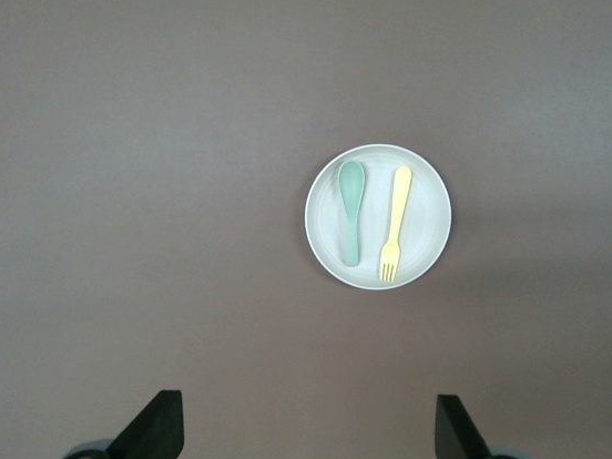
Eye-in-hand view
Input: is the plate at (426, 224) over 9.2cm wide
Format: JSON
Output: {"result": true}
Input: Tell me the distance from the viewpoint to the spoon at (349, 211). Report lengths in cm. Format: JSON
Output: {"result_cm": 59.6}
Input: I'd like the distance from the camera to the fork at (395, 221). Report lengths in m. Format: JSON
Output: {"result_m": 0.603}
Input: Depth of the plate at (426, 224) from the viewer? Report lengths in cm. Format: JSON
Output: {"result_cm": 60.9}
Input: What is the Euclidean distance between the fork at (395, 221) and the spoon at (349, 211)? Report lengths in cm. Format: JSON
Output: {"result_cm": 6.6}
